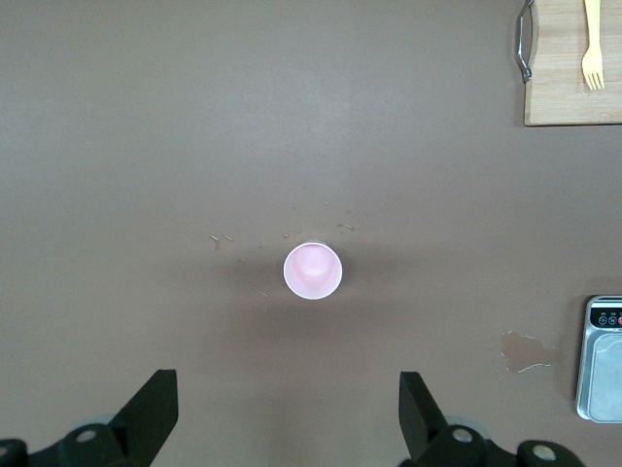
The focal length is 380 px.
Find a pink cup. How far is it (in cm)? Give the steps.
Location: (312, 268)
Edge pixels: (292, 291), (333, 250)
Apparent span = √((333 − 292)² + (291 − 250)²) = 58 px
Physical span ≈ 8.3 cm
Distance from the camera = focal length × physical span ÷ apparent span = 380 × 8.3 ÷ 58 = 54.4 cm
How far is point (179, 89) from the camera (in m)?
0.534
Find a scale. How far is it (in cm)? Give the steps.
Location: (599, 389)
Edge pixels: (599, 296), (599, 422)
Apparent span = 422 − 296 = 126 px
Physical span ≈ 19.7 cm
Distance from the camera = focal length × physical span ÷ apparent span = 380 × 19.7 ÷ 126 = 59.4 cm
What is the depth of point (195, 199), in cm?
56.0
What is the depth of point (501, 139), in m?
0.542
